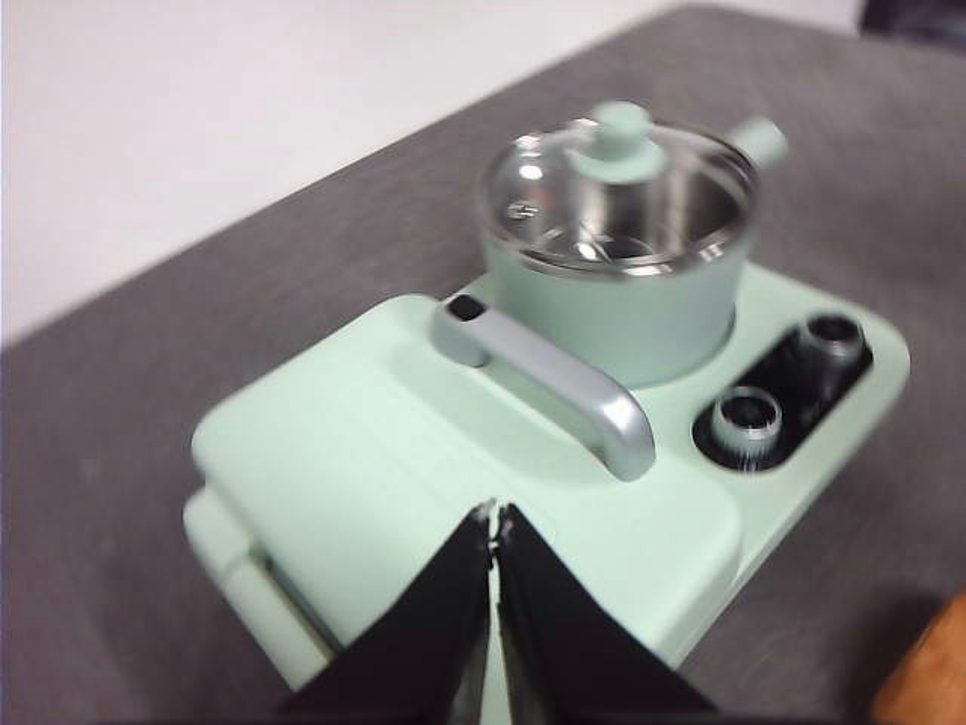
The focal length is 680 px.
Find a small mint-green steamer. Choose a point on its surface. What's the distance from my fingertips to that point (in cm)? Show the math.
Where the fingertips would meet: at (499, 527), depth ≈ 12.3 cm
Small mint-green steamer: at (619, 289), depth ≈ 34.7 cm
Ahead = object depth − fingertip depth = 34.7 − 12.3 = 22.4 cm
Right of the fingertips ≈ 6.2 cm
Down from the fingertips ≈ -6.7 cm
Distance = √(ahead² + right² + down²) = √(22.4² + 6.2² + (-6.7)²) = 24.2 cm
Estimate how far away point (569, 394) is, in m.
0.314
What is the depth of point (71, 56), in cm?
53.5
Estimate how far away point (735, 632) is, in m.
0.351
